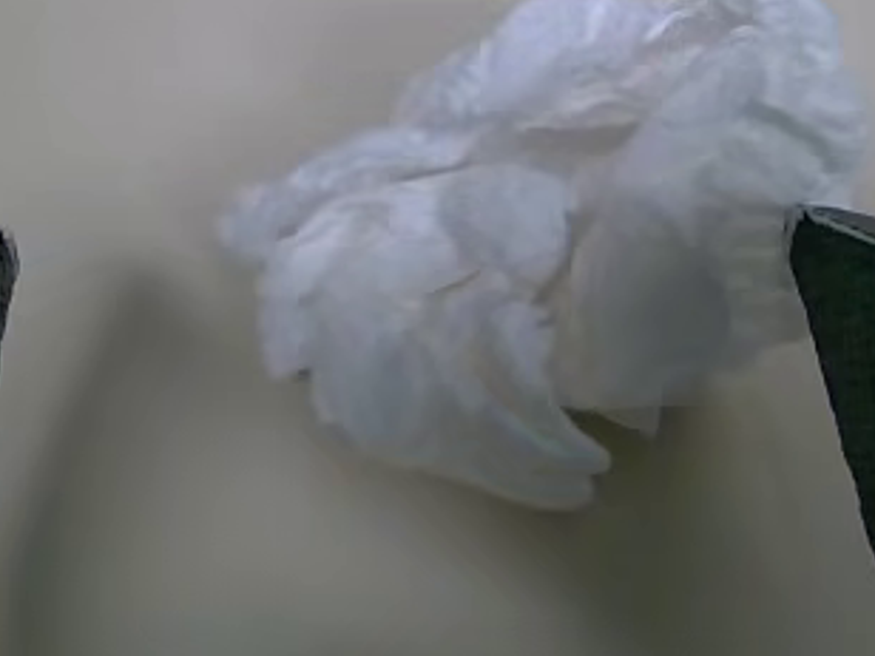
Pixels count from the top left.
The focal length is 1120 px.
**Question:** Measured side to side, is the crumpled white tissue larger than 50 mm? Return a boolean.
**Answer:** False

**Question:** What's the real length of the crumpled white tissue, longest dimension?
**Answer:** 57 mm.

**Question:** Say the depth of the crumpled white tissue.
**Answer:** 99 mm.

